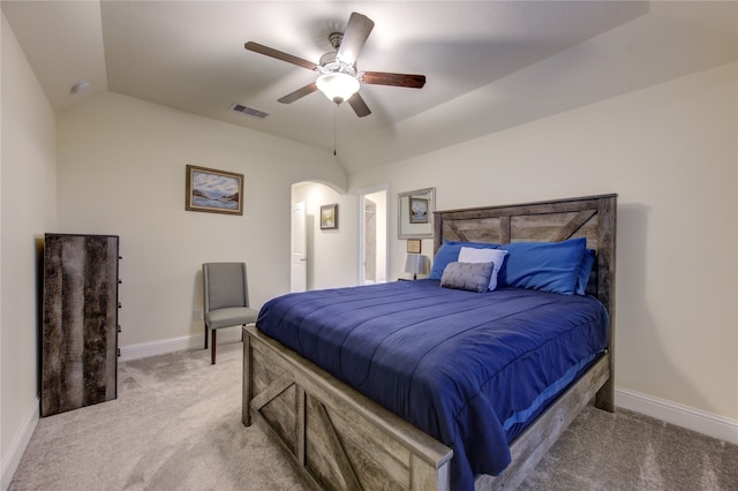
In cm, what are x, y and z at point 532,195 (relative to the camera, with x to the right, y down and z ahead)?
(157, -48, 300)

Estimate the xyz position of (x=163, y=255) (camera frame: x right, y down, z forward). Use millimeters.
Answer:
(-2248, 107, 3400)

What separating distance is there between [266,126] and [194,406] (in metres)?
3.13

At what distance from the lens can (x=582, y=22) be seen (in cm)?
202

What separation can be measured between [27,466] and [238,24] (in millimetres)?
2884

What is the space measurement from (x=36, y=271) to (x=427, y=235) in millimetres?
3583

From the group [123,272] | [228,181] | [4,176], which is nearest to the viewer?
[4,176]

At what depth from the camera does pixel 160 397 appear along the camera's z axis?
244cm

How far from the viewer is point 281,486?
1.54 meters

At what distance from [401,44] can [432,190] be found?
74.4 inches

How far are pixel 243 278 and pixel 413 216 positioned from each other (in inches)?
90.2

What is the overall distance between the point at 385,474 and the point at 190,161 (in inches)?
146

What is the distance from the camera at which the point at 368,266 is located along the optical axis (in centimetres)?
686

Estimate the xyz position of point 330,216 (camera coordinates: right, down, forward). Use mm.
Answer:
(-700, -533, 5641)

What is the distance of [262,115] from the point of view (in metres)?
3.61

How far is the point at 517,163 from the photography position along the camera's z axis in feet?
10.2

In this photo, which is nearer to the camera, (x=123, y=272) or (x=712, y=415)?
(x=712, y=415)

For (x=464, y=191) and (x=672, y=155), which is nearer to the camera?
(x=672, y=155)

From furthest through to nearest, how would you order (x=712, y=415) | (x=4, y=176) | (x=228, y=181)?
(x=228, y=181)
(x=712, y=415)
(x=4, y=176)

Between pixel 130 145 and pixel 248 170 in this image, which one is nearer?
pixel 130 145

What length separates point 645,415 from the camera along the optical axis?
2.28 metres

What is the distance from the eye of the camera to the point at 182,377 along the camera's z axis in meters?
2.79

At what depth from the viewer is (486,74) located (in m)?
2.65
